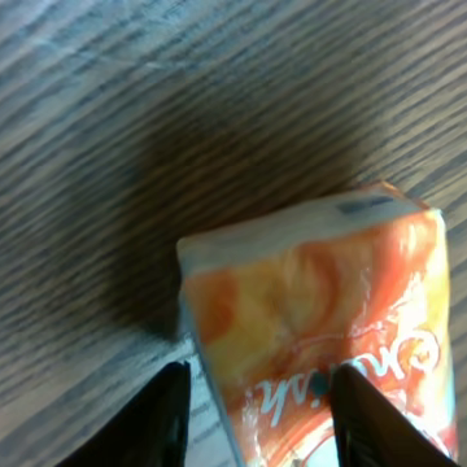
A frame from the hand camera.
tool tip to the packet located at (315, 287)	2.9 centimeters.
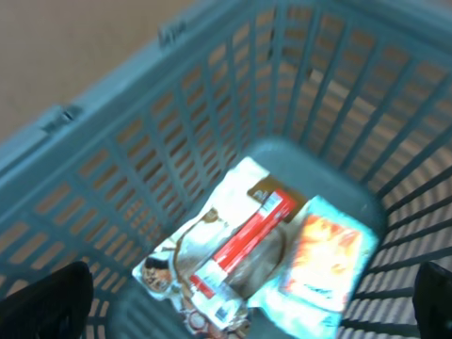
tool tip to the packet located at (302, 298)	19.1 centimeters.
